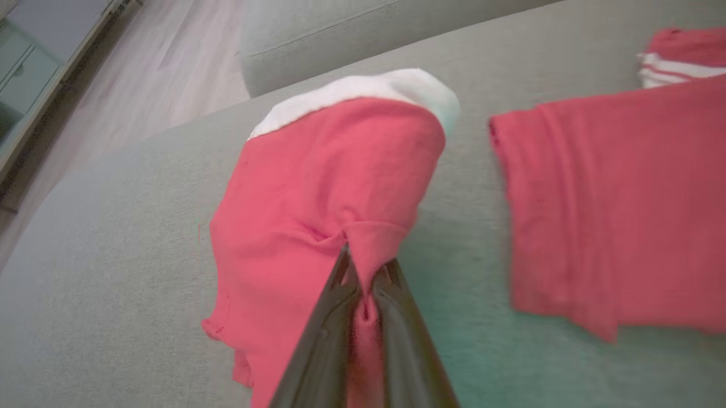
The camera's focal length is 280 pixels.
Where along the depth axis is the spot at pixel (89, 89), counting from the camera?
1815 millimeters
So which is further, the spot at pixel (439, 258) or the spot at pixel (274, 314)?
the spot at pixel (439, 258)
Check which of the spot at pixel (621, 342) and the spot at pixel (185, 242) is farther from the camera.
the spot at pixel (185, 242)
distance camera the spot at pixel (669, 249)
115 millimeters
How far from the camera would you say the spot at pixel (144, 334) is?
227 millimeters
Taking depth into account, what's the distance between the spot at pixel (439, 258) and the spot at pixel (144, 334)?
246 millimeters
how far is the spot at pixel (669, 249) from the spot at pixel (89, 89) in real life
2797 millimeters
What distance separates the spot at pixel (621, 342) from the spot at pixel (274, 314)?
161 millimeters
